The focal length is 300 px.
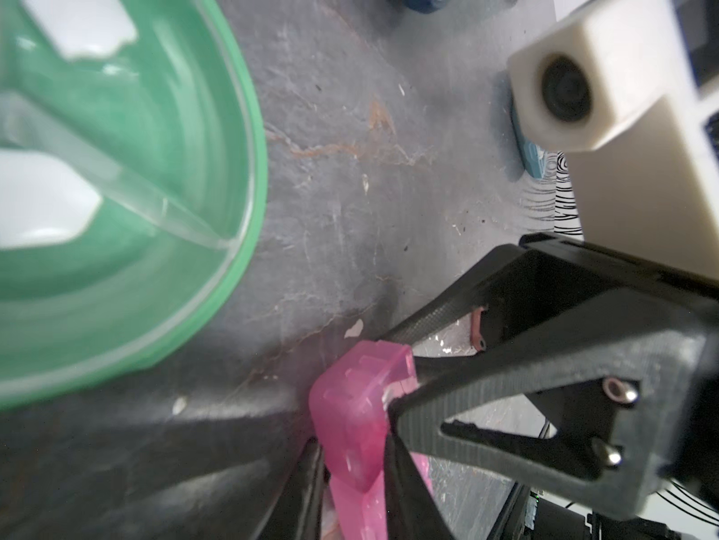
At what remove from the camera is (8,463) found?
0.047 meters

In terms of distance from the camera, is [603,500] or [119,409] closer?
[119,409]

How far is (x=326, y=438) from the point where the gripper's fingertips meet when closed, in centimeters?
0.9

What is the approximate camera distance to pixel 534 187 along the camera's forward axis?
41.9cm

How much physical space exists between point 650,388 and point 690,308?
22 millimetres

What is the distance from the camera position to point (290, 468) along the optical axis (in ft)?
0.314

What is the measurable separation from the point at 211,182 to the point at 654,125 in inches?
4.27

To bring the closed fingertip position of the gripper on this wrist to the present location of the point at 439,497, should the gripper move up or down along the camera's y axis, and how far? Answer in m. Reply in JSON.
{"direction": "down", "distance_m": 0.086}

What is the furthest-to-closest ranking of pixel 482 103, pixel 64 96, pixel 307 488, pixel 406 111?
pixel 482 103, pixel 406 111, pixel 307 488, pixel 64 96

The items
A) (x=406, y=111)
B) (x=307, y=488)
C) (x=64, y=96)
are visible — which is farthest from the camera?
(x=406, y=111)

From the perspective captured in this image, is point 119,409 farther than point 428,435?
No

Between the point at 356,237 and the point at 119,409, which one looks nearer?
the point at 119,409

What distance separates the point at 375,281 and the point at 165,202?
0.086 m

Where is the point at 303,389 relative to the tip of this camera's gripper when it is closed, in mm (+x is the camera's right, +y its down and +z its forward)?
(-16, -14, 3)

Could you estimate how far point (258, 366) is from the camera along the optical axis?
0.277ft

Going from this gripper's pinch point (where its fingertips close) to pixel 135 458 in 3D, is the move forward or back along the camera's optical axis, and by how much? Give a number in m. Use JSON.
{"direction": "back", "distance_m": 0.033}

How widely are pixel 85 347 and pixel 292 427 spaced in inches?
2.60

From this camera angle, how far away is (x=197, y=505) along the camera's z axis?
0.236 ft

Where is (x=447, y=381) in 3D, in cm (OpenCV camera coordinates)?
(2.7, 3.2, 9.3)

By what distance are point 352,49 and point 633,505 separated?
16.5cm

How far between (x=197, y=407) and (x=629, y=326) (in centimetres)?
11.2

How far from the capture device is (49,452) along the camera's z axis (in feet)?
0.168

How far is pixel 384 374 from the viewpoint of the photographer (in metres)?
0.097

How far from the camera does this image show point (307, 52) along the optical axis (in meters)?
0.094

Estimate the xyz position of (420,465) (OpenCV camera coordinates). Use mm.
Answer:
(22, 67, 111)

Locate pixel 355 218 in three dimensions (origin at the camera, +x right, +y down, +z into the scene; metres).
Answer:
(-0.002, -0.018, 0.116)

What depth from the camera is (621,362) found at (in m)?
0.080
